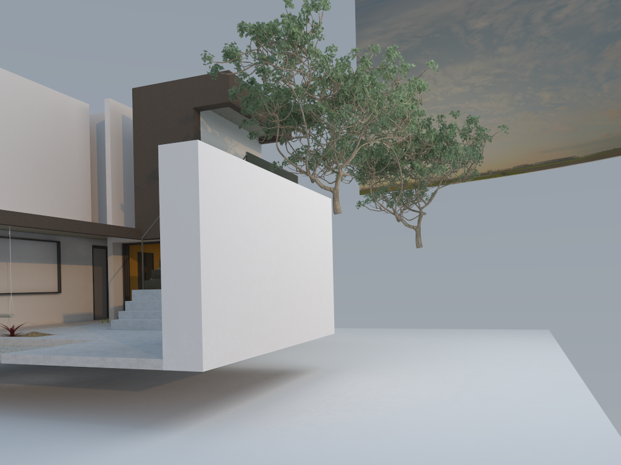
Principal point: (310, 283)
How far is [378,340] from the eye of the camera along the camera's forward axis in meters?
14.1

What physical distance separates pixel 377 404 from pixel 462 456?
6.97ft

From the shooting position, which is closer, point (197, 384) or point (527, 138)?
point (197, 384)

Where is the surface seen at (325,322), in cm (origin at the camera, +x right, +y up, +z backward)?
(25, -66, -892)

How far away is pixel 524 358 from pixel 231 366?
557 centimetres

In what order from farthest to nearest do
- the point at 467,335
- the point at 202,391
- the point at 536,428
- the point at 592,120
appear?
the point at 592,120
the point at 467,335
the point at 202,391
the point at 536,428

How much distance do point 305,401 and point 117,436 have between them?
2.38 metres

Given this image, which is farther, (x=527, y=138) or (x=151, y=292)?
(x=527, y=138)

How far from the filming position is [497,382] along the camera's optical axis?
784 cm

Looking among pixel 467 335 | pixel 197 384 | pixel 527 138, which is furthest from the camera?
pixel 527 138

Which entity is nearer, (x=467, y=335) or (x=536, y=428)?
(x=536, y=428)

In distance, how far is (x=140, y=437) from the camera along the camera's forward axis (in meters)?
5.38

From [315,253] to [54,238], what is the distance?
7914 mm

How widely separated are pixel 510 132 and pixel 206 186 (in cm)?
1768

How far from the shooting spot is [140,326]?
381 inches

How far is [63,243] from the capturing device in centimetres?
1344

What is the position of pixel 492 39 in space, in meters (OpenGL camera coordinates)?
(7.04, 9.44, -20.68)

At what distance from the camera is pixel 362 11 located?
23.8m

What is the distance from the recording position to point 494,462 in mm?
4390

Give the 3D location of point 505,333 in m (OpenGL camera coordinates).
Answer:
(5.50, -1.44, -15.09)

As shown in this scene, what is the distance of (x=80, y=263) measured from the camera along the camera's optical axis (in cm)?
1396

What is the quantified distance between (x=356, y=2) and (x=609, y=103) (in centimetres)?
1204

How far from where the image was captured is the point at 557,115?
1907 centimetres
